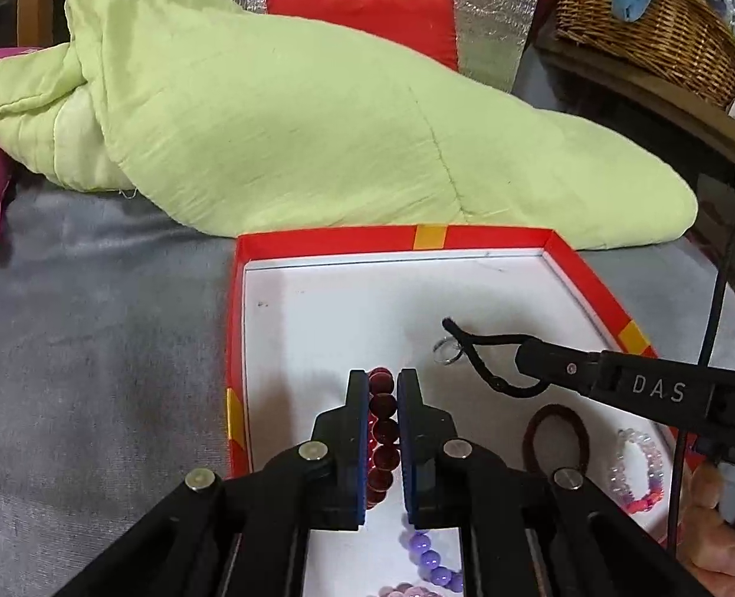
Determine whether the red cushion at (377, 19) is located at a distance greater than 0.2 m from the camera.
yes

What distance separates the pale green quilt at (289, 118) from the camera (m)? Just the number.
0.223

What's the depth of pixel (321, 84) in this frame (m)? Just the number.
0.221

